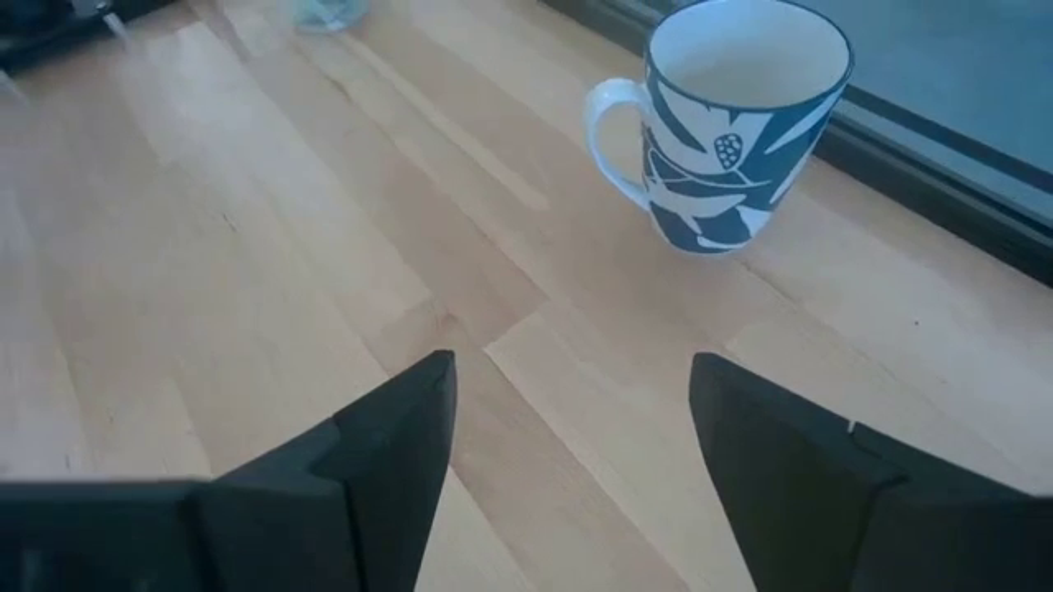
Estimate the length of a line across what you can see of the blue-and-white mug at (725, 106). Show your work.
Actual size ≈ 9.4 cm
Edge pixels: (653, 32), (795, 177)
Size in the image = √((795 − 653)² + (177 − 32)²) = 203 px
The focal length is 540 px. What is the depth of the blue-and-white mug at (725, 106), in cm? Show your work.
Depth = focal length × actual size ÷ size in the image = 540 × 9.4 ÷ 203 = 25.0 cm
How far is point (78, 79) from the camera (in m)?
0.478
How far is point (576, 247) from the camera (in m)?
0.317
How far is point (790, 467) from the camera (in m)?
0.073
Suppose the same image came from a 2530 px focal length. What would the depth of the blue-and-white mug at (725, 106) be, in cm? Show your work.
Depth = focal length × actual size ÷ size in the image = 2530 × 9.4 ÷ 203 = 117.2 cm
